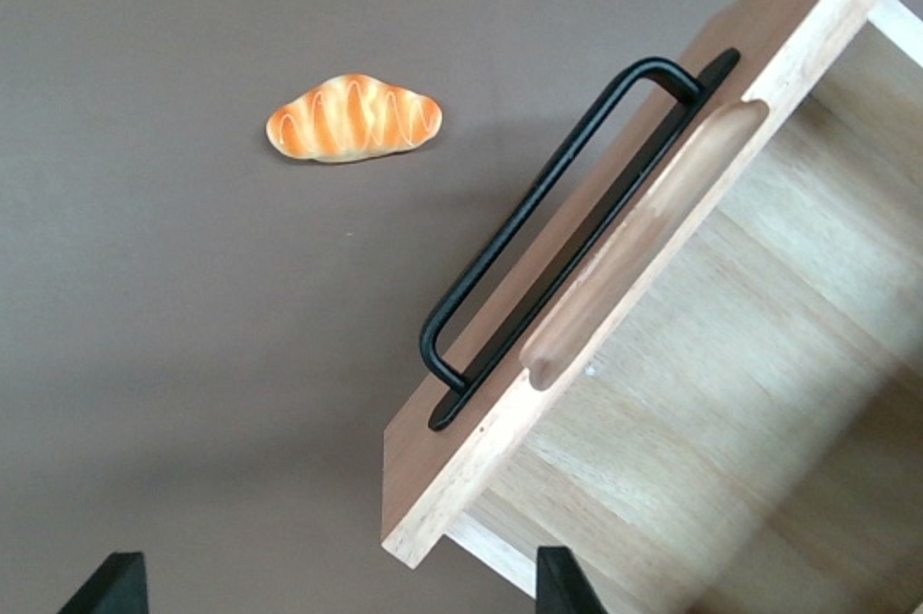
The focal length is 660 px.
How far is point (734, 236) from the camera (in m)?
0.338
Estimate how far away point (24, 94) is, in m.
0.521
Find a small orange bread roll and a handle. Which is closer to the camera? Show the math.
Small orange bread roll: pixel (357, 118), depth: about 49.5 cm
Handle: pixel (667, 75), depth: about 26.6 cm
Depths: 26.6 < 49.5
Closer to the camera: handle
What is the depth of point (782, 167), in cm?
33.3
